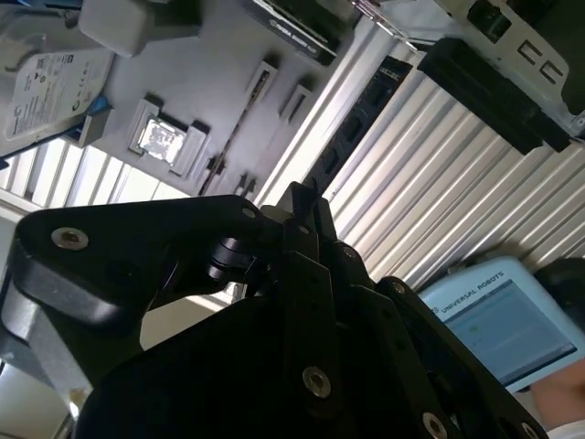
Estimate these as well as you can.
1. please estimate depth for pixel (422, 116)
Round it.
34 cm
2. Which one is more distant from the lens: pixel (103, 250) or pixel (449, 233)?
pixel (449, 233)
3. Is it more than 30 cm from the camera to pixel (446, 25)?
no
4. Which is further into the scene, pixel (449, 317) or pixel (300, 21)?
pixel (449, 317)
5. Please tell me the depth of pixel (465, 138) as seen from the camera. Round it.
35 cm
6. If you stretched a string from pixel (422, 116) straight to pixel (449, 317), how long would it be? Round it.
24 cm
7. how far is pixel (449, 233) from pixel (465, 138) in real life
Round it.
11 cm
